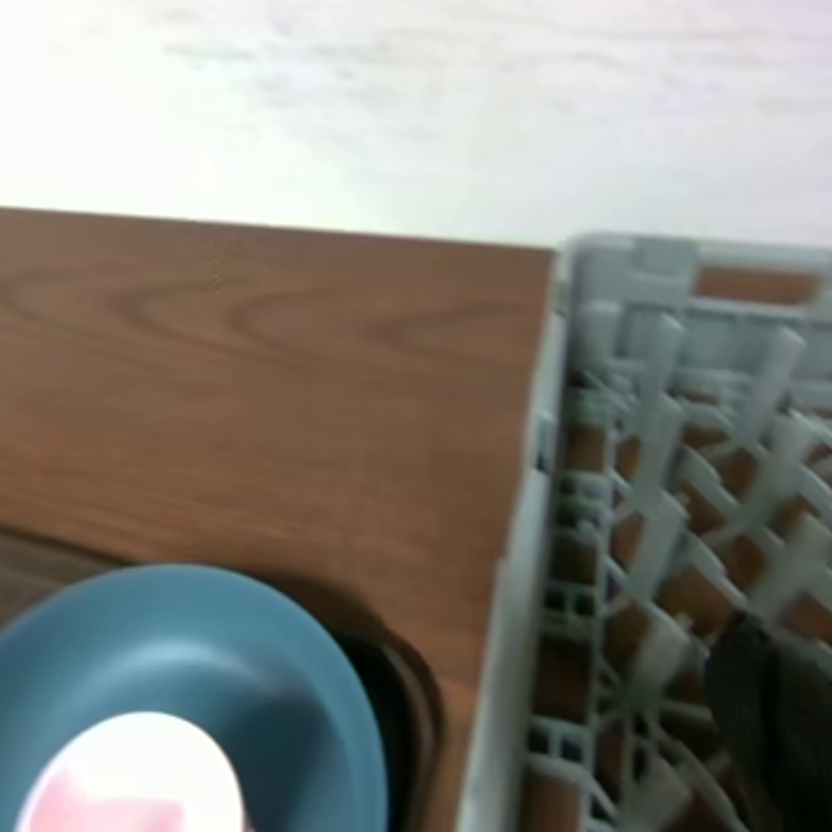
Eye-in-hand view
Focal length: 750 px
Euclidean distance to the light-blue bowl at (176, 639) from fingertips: 28 cm
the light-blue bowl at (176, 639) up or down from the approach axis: down
